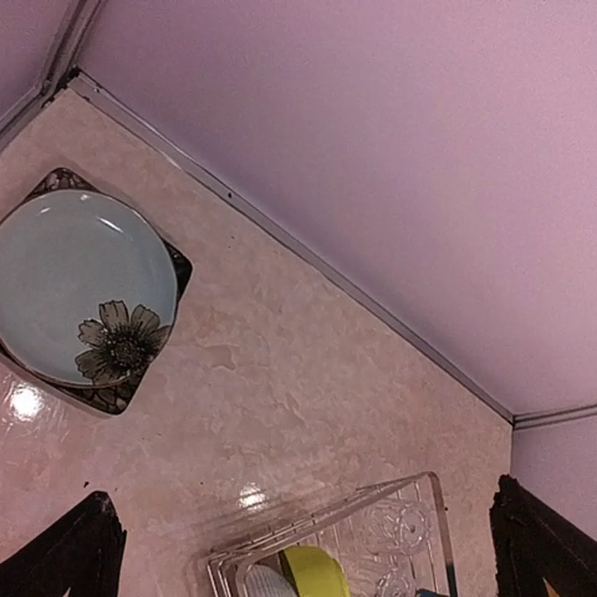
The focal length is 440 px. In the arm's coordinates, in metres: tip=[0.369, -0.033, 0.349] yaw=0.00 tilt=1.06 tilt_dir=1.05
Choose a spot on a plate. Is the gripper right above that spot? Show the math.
Plate: at (80, 286)
Spot straight below the gripper: (52, 472)
Error right in the picture ≈ 0.002 m
Error up in the picture ≈ 0.176 m
Picture right, in the arm's axes = (cos(yaw), sin(yaw)) = (cos(0.00), sin(0.00)) = (1.000, 0.000)
Picture up, in the arm's axes = (-sin(yaw), cos(yaw)) = (0.000, 1.000)
Move = error right × picture right + error up × picture up = 0.002 × (1.000, 0.000) + 0.176 × (0.000, 1.000) = (0.002, 0.176) m
Target = tip + move = (0.369, -0.033) + (0.002, 0.176) = (0.371, 0.143) m
Length of the move = √(0.002² + 0.176²) = 0.176 m
Lined up (within 0.02 m)? 0.176 ≥ 0.02, so no
